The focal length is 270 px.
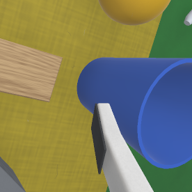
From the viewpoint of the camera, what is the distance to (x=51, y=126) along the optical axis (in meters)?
0.277

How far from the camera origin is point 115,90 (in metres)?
0.221

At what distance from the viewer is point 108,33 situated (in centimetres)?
28.7

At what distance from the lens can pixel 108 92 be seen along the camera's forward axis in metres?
0.228

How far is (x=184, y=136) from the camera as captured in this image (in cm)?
25.0

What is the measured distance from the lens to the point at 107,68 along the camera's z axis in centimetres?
24.7

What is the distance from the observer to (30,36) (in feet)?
0.785

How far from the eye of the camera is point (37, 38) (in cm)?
24.4

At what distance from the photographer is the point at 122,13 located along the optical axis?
235 mm
